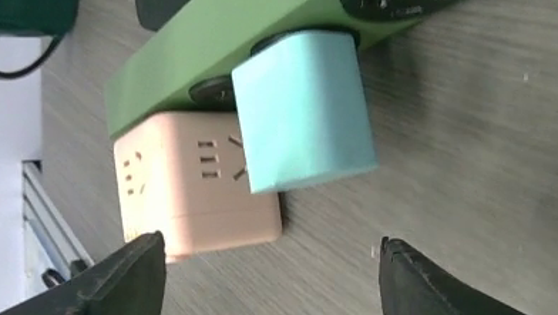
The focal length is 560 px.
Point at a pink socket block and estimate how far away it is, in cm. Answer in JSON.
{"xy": [181, 160], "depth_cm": 22.2}
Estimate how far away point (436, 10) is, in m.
0.16
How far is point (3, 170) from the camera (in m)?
0.66
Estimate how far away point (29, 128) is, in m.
0.65
